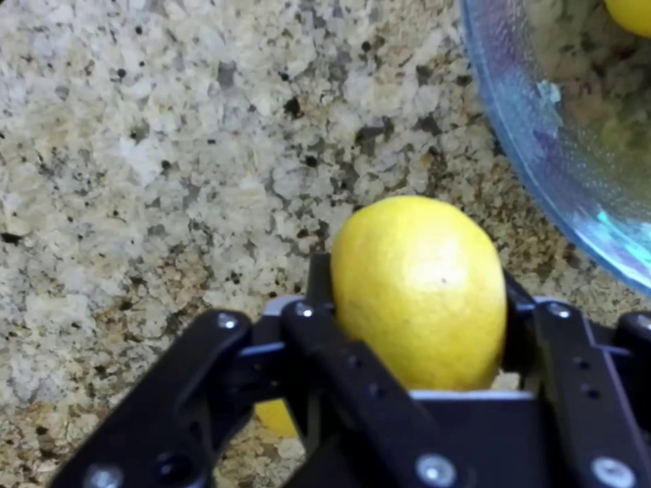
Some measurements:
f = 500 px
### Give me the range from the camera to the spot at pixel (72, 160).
About 255 millimetres from the camera.

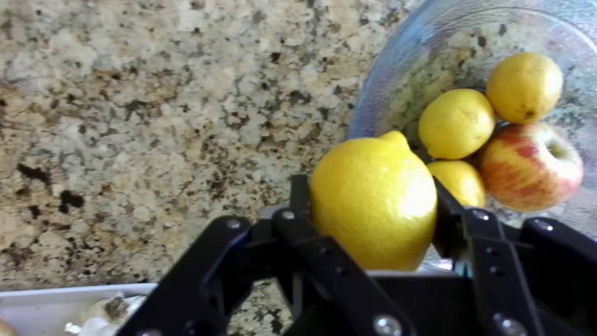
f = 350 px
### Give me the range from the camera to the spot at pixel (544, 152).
About 289 millimetres from the camera.

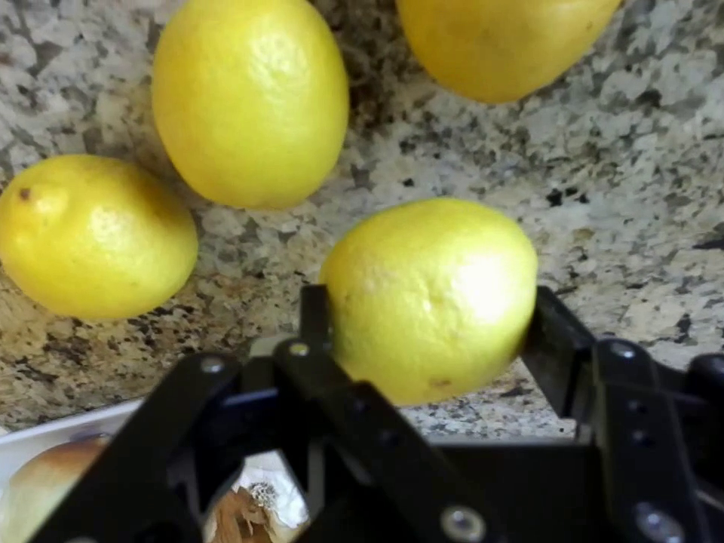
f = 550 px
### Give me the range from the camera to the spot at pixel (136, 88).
About 194 millimetres from the camera.

